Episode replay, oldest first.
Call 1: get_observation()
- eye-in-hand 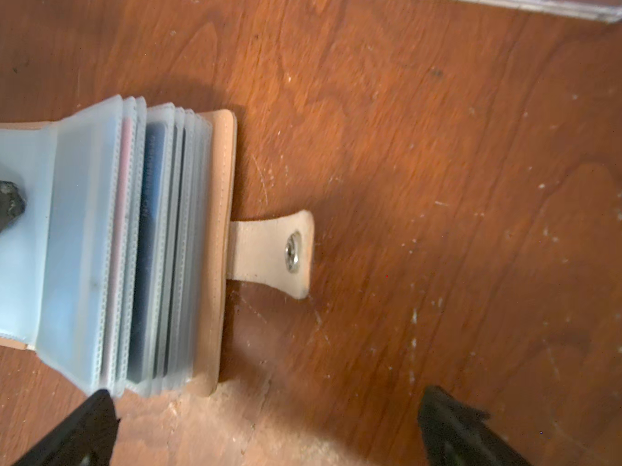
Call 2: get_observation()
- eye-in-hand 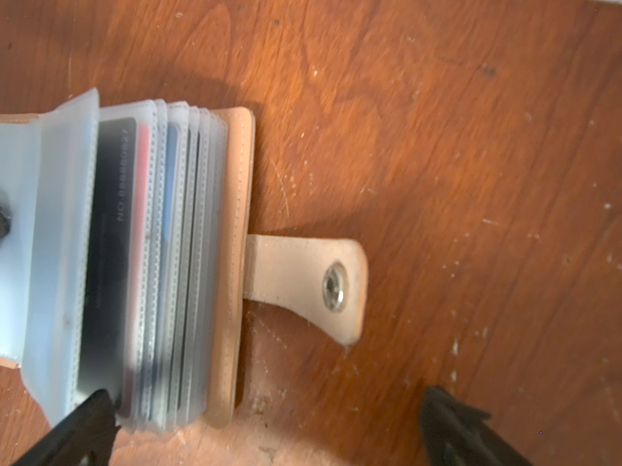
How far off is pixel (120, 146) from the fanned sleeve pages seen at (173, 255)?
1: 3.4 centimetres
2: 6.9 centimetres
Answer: 1
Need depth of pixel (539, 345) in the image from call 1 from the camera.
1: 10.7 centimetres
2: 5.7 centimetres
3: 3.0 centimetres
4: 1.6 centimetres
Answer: 1
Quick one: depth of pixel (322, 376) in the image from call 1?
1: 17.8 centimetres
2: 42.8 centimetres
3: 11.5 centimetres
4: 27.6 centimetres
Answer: 3
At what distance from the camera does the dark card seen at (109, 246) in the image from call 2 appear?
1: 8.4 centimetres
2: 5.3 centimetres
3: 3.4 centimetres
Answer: 1
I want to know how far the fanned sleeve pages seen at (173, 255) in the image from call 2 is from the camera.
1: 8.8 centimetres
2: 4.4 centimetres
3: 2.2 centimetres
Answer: 1
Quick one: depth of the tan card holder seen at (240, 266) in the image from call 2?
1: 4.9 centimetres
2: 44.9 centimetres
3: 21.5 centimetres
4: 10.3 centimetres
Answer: 4
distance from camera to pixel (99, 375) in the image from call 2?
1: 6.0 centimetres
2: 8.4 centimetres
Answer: 2
